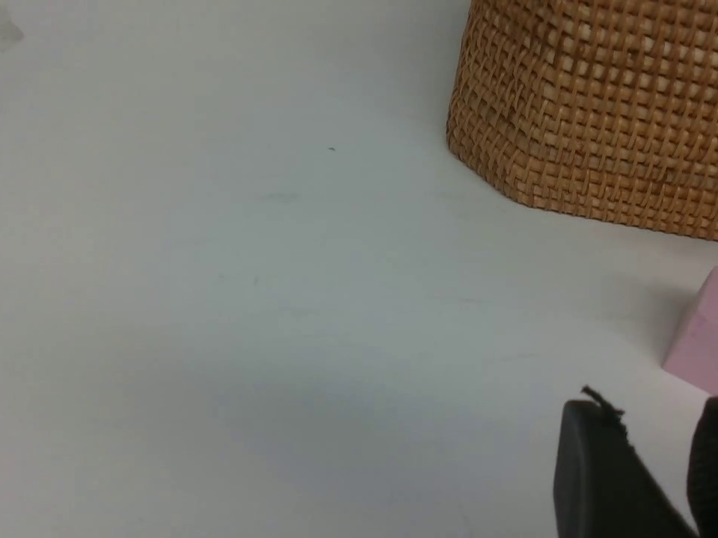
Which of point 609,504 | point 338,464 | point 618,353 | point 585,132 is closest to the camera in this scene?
point 609,504

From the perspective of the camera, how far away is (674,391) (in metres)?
0.26

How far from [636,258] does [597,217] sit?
29 mm

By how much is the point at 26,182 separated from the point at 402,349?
0.18 m

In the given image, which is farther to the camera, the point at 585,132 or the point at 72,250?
the point at 585,132

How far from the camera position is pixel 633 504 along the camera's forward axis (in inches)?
3.16

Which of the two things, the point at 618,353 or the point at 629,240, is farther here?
the point at 629,240

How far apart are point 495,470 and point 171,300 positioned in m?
0.14

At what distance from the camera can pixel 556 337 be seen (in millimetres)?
278

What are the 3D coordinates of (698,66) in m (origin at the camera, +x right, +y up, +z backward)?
(0.142, 0.085, -0.279)

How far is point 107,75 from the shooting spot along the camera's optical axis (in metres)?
0.38

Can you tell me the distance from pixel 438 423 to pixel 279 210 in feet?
0.42

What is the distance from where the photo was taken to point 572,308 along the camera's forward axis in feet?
0.95

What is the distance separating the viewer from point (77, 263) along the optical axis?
27.6 cm

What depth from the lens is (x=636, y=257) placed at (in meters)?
0.32

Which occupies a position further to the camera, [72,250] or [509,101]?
[509,101]

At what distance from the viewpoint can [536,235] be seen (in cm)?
32.5

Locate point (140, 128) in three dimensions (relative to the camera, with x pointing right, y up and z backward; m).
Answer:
(-0.110, 0.070, -0.347)

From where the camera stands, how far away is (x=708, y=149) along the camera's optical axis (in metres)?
0.30

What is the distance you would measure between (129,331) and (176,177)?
95 mm

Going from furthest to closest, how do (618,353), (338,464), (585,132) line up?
(585,132) → (618,353) → (338,464)

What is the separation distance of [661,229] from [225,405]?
23.2cm

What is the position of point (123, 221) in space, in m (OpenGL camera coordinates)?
(-0.101, 0.020, -0.297)
